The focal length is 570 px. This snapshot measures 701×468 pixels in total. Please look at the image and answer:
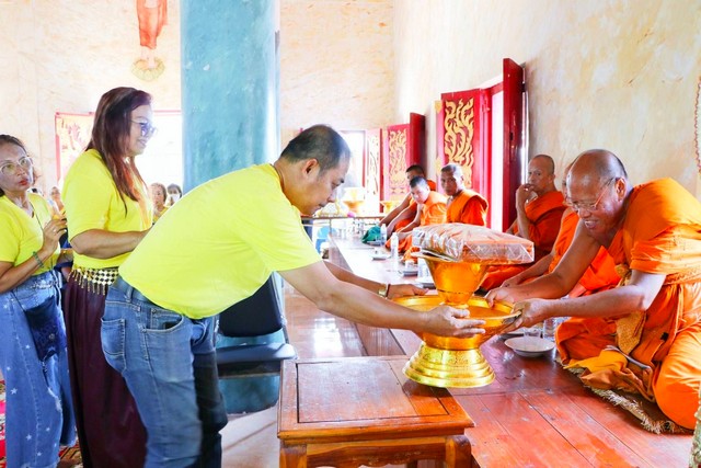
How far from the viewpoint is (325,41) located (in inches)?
417

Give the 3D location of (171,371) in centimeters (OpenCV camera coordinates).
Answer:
(-52, 39, 164)

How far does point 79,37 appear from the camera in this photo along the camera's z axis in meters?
10.2

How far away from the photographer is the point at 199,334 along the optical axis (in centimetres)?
178

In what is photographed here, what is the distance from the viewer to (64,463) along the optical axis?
106 inches

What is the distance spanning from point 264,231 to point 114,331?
1.86 feet

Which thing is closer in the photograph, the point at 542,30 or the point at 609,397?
the point at 609,397

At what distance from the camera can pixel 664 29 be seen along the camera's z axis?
296cm

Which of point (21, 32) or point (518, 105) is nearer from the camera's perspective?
point (518, 105)

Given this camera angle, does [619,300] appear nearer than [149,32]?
Yes

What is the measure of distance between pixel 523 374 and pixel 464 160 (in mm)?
4512

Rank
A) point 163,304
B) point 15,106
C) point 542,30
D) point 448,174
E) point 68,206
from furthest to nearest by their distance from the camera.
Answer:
point 15,106 → point 448,174 → point 542,30 → point 68,206 → point 163,304

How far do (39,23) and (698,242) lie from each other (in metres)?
11.1

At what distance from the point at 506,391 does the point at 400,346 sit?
710 millimetres

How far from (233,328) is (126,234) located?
124cm

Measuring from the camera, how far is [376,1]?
34.9ft

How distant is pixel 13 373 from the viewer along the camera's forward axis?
7.63 feet

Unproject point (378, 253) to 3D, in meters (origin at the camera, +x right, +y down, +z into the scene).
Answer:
(0.26, 0.19, 5.40)

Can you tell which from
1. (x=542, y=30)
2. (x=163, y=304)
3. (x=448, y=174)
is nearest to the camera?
(x=163, y=304)

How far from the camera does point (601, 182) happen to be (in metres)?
1.98

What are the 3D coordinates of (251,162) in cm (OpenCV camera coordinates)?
(-56, -40, 322)

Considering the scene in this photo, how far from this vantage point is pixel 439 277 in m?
1.62

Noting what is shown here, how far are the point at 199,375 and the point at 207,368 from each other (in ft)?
0.12
